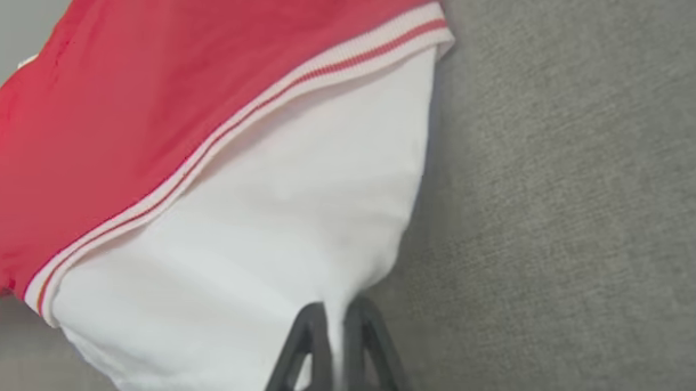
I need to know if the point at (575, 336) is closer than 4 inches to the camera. no
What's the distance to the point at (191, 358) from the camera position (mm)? 151 millimetres
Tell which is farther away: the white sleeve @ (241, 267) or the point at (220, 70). the point at (220, 70)
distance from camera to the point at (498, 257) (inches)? 5.6 inches
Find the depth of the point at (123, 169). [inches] 8.1 inches
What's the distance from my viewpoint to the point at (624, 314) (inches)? 4.7 inches
